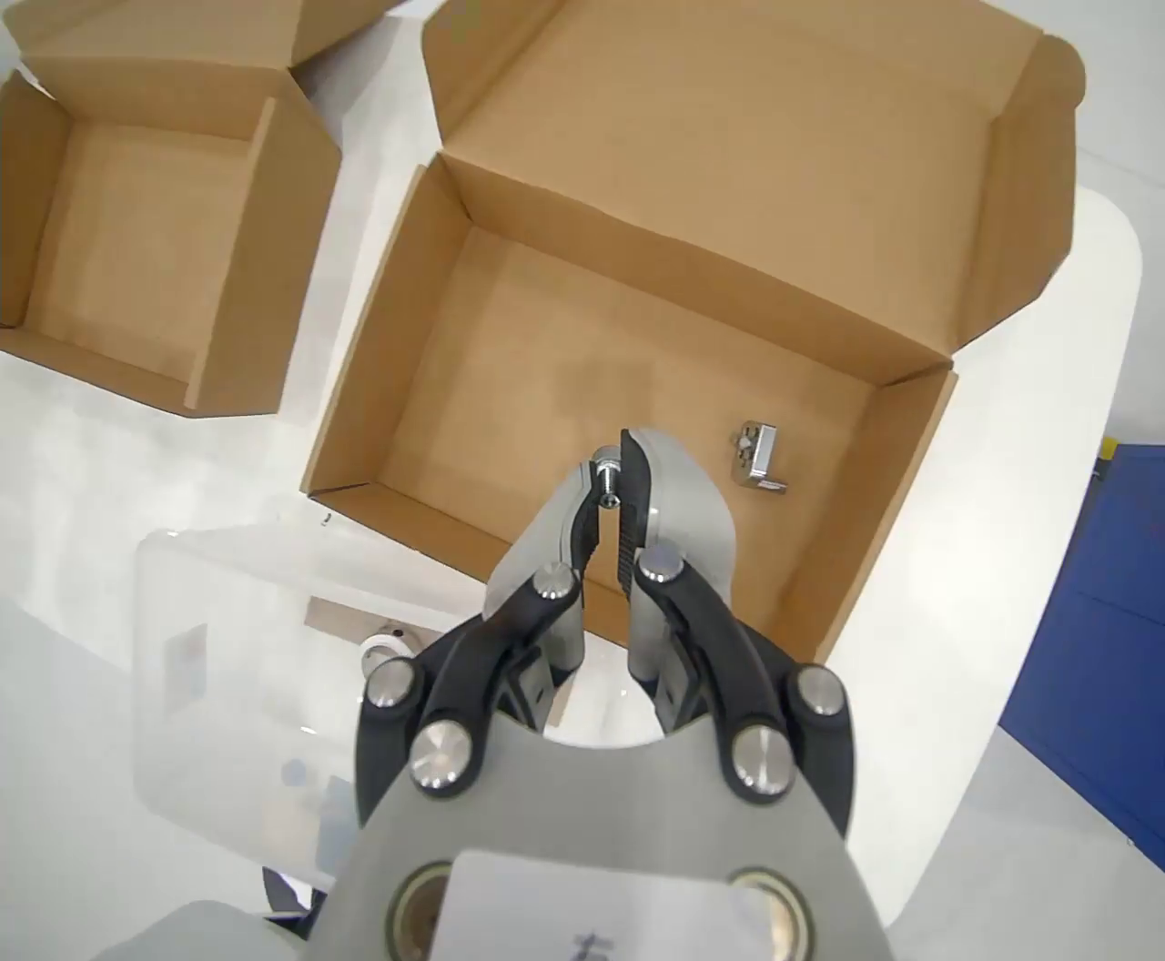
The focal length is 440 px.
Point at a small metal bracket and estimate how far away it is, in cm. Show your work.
Position in the image: (758, 459)
Edge pixels: (760, 422), (760, 489)
Apparent size = 489 − 422 = 67 px
Physical size ≈ 4.2 cm
Depth = focal length × physical size ÷ apparent size = 440 × 4.2 ÷ 67 = 27.6 cm
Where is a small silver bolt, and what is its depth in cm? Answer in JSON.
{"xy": [603, 473], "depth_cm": 12.5}
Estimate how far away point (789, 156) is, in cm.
24.4
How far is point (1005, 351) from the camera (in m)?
0.287
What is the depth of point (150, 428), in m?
0.338
